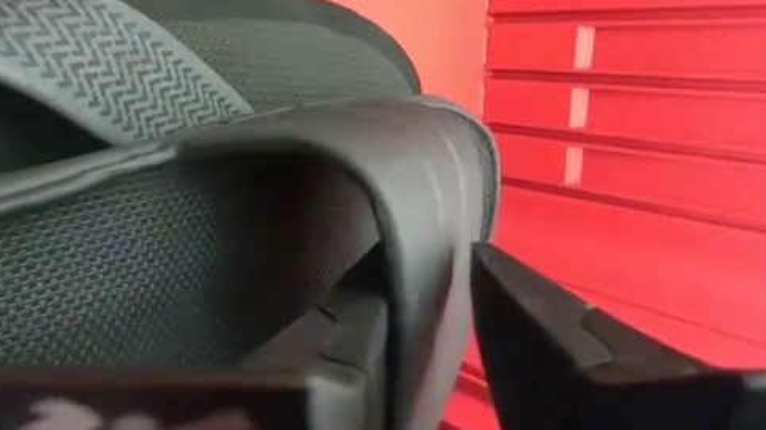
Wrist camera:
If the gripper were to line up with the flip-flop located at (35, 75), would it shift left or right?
left
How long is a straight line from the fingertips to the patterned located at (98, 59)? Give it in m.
0.081
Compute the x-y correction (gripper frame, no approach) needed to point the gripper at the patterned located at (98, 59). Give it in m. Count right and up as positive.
(-0.069, 0.041)
